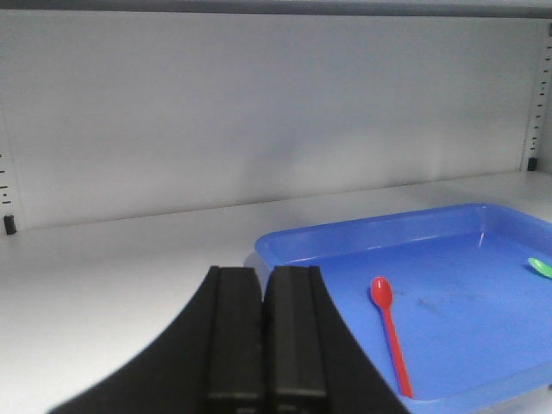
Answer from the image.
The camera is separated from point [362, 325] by 0.344 metres.
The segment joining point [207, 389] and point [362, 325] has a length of 0.298 metres.
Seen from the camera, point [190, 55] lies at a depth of 0.555 metres.
